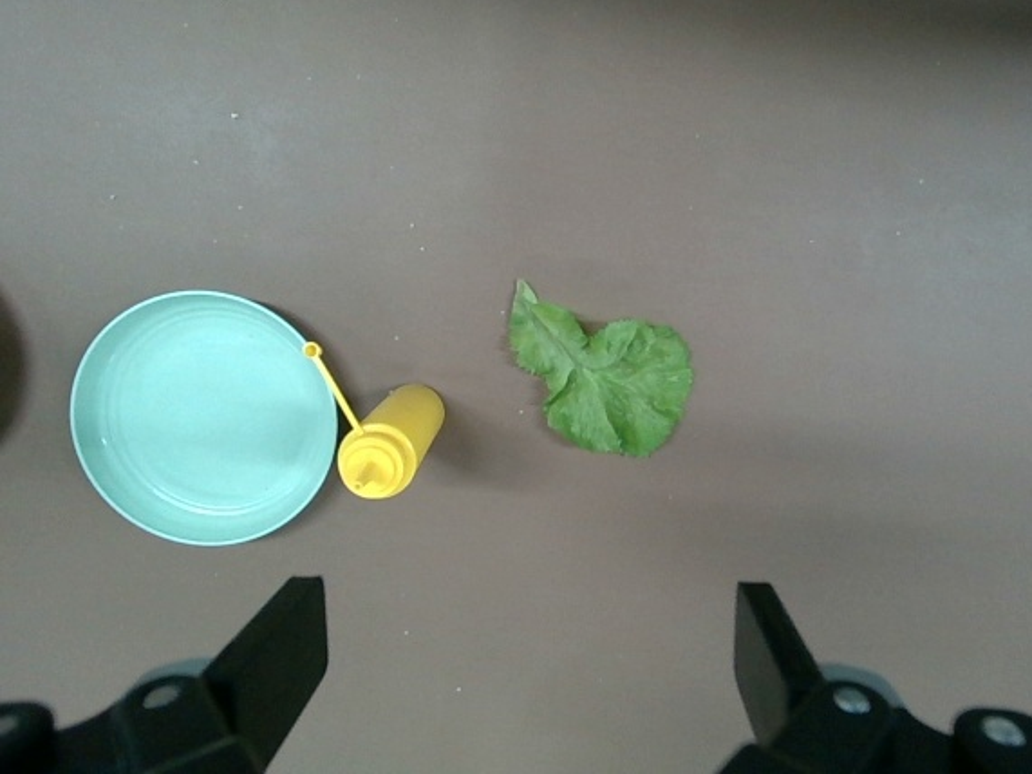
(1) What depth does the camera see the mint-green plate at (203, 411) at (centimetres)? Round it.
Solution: 55 cm
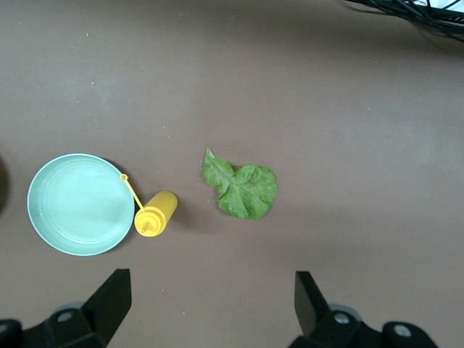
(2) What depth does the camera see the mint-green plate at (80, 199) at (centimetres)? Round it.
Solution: 55 cm
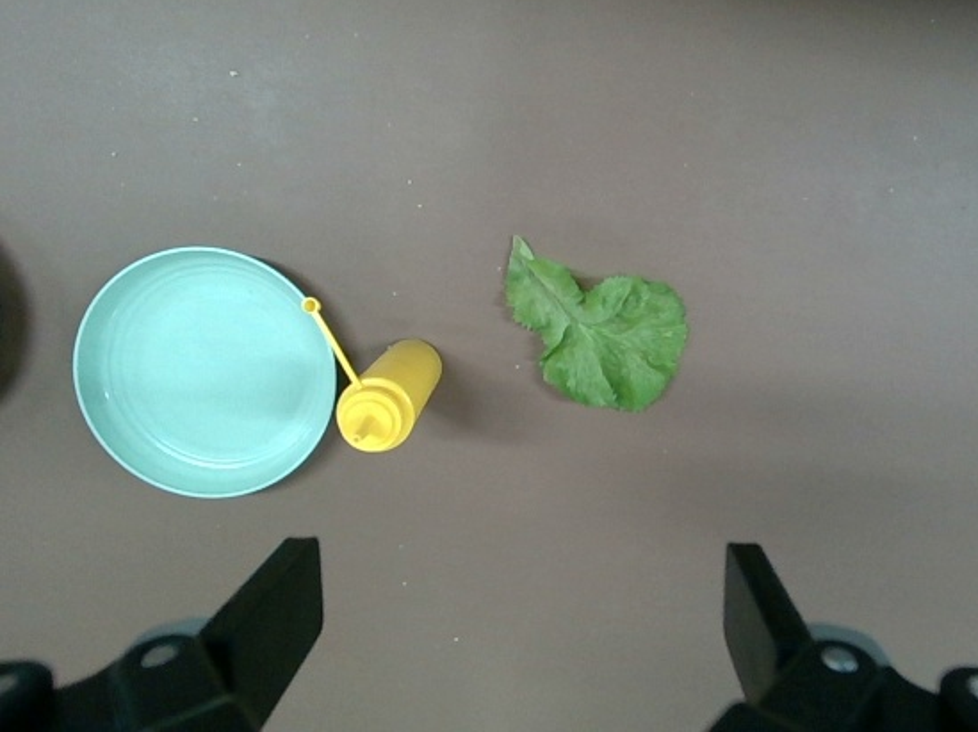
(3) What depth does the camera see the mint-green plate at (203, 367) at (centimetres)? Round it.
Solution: 55 cm
